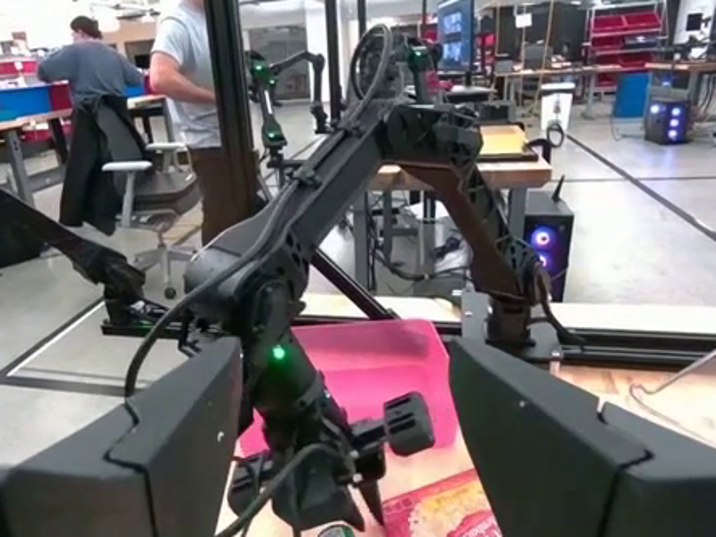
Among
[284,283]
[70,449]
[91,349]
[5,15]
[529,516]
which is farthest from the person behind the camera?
[5,15]

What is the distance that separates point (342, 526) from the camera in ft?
1.37

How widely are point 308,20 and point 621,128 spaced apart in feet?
12.78

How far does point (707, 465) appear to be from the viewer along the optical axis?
62mm

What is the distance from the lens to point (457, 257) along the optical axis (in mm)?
3008

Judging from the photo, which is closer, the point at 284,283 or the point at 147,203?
the point at 284,283

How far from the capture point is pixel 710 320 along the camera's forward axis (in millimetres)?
807

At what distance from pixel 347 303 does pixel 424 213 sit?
2472 mm

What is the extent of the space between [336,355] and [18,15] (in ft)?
18.35

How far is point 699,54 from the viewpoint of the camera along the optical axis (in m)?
5.49

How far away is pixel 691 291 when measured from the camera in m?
2.77

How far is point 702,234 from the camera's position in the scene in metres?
3.47

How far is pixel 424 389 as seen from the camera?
0.66m

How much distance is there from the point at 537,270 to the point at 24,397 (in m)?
2.24

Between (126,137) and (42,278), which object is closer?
(126,137)

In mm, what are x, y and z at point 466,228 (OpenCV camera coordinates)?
(120, -45, 603)

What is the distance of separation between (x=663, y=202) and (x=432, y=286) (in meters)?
2.40

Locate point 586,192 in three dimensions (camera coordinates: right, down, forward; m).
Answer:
(1.826, -0.612, 4.433)

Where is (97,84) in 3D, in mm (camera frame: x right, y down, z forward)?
(-1541, -1089, 2941)

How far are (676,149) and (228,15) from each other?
6.03m

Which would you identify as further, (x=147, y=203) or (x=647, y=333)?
(x=147, y=203)

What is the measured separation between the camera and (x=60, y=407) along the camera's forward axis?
6.682 feet

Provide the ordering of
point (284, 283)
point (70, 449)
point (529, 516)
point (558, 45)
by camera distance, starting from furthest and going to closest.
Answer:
point (558, 45) > point (284, 283) > point (529, 516) > point (70, 449)
